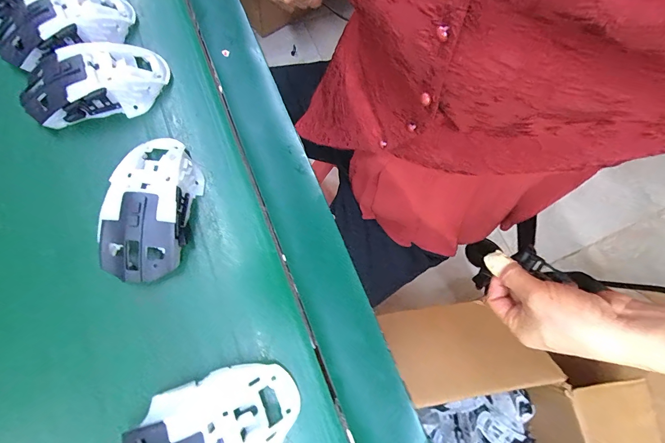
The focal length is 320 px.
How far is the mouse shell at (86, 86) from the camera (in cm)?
27.4
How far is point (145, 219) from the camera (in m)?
0.23
